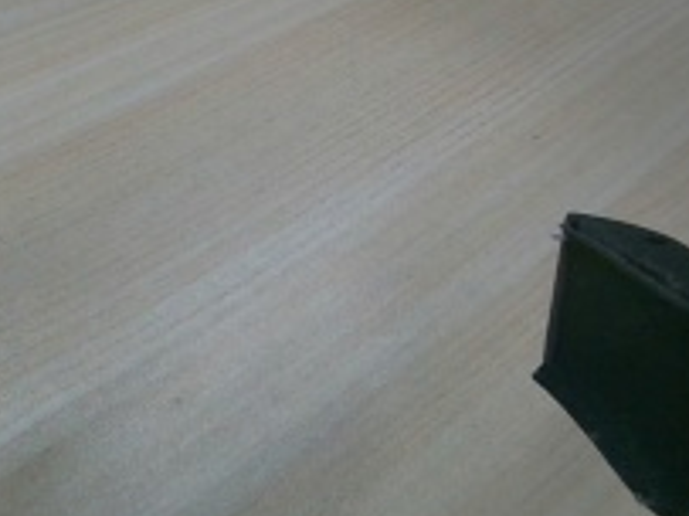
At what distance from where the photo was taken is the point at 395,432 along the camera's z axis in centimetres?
13.1

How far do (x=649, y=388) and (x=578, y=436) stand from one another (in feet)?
0.179

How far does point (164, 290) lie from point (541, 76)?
0.111 meters

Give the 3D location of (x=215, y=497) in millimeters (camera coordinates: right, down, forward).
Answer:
(-21, 38, 117)

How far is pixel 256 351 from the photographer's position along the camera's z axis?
132 millimetres

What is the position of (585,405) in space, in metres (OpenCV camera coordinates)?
(0.028, 0.018, 0.098)

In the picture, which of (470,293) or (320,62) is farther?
(320,62)

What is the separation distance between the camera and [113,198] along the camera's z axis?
14.3cm

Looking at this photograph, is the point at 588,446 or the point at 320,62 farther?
the point at 320,62

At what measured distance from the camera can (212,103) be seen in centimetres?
16.2

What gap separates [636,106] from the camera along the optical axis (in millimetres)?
191

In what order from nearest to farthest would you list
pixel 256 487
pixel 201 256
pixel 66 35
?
1. pixel 256 487
2. pixel 201 256
3. pixel 66 35

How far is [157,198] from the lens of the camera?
0.477 feet

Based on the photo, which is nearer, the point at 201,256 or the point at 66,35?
the point at 201,256

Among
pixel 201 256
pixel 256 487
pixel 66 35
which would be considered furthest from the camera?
pixel 66 35

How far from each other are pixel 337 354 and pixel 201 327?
25mm

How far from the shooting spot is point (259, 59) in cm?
17.3

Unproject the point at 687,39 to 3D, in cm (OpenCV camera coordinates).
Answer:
(9.0, -5.9, 21.1)

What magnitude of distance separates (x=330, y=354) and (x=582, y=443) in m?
0.045

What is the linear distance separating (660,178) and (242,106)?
0.095 meters

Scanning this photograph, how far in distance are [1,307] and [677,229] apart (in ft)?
0.458

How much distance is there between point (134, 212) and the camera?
14.2cm

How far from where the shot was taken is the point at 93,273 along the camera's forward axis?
13.3 cm
